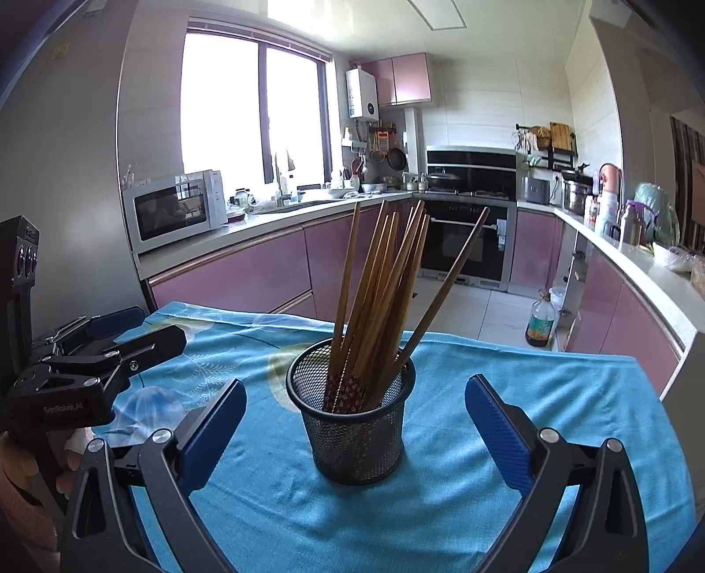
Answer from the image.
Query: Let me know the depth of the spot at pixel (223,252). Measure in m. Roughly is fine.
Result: 0.84 m from the camera.
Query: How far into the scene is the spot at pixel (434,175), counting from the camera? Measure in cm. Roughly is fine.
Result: I'd say 216 cm.
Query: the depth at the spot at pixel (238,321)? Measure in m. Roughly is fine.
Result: Roughly 0.44 m.
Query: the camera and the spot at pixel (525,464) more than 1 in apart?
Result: Yes
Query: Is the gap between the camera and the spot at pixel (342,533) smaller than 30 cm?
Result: Yes
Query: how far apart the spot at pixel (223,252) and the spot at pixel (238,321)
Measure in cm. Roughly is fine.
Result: About 52 cm, straight-line.
